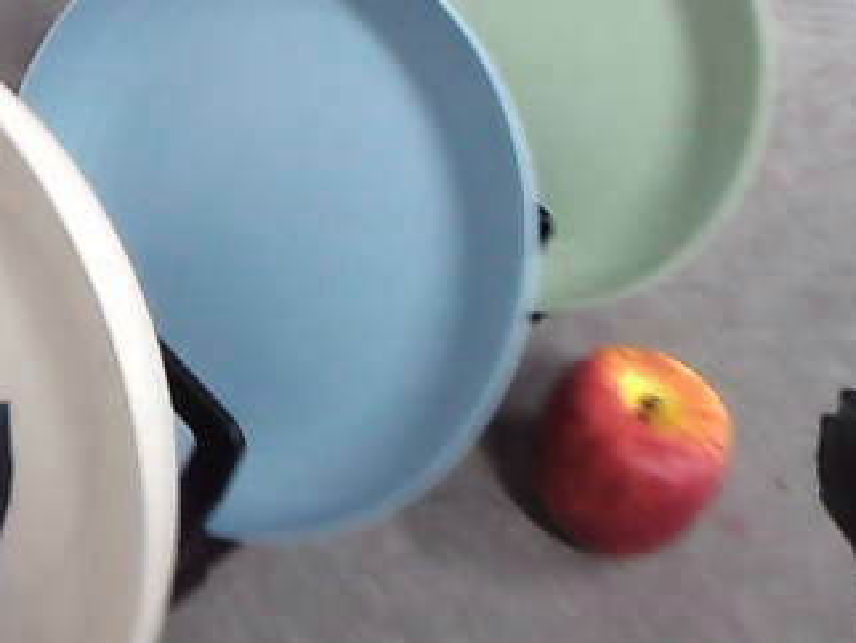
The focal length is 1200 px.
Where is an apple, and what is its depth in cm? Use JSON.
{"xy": [636, 431], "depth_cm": 43.6}
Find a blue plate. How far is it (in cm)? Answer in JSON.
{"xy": [293, 136], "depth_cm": 40.5}
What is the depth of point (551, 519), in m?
0.475
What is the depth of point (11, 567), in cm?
31.1
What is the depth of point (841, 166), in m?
0.706
